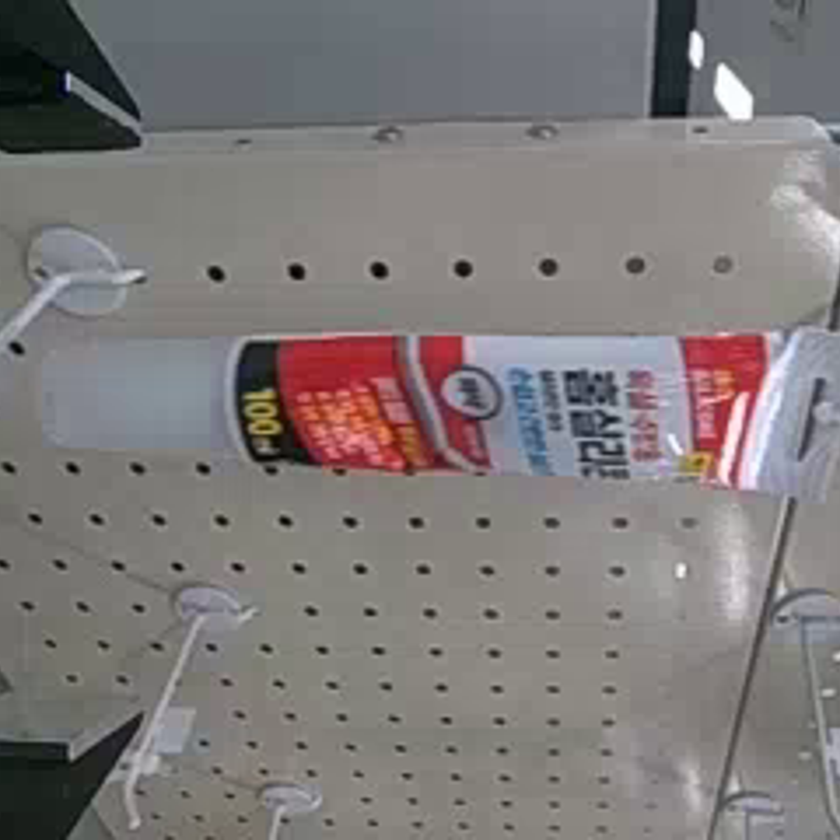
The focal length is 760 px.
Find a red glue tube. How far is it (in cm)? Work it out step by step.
Location: (621, 411)
Opposite edges: (43, 411), (806, 411)
Apparent size = 806 − 43 = 763 px
True size ≈ 19.2 cm
Distance from the camera = focal length × true size ÷ apparent size = 760 × 19.2 ÷ 763 = 19.1 cm
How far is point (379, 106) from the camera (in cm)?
25.4
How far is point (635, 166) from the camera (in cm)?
23.7
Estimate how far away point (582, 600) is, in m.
0.352
